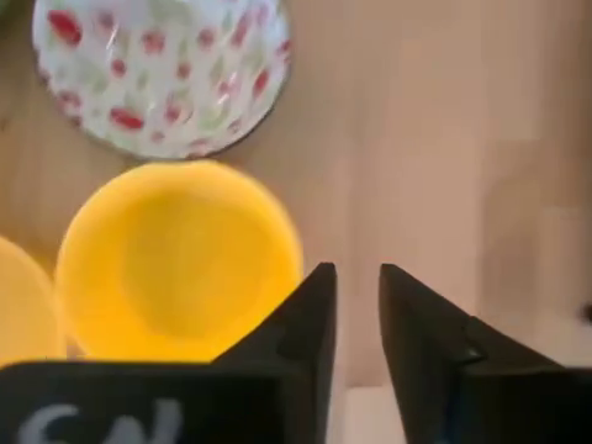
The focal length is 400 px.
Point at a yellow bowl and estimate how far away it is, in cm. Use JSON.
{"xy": [179, 263], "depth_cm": 23.3}
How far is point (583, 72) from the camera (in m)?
0.297
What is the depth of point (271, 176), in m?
0.263
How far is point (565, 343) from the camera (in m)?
0.286
